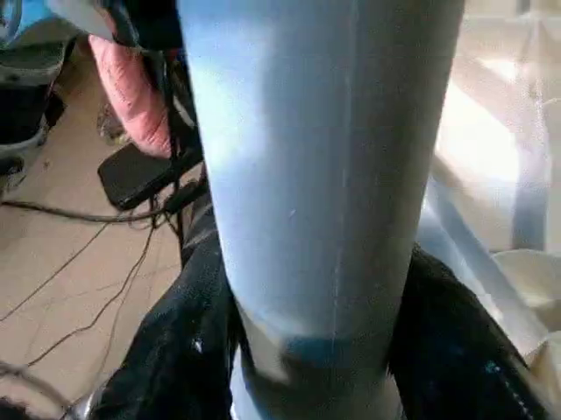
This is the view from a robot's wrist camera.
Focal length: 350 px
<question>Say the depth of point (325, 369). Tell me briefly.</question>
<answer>Point (325, 369) sits about 73 millimeters away.</answer>
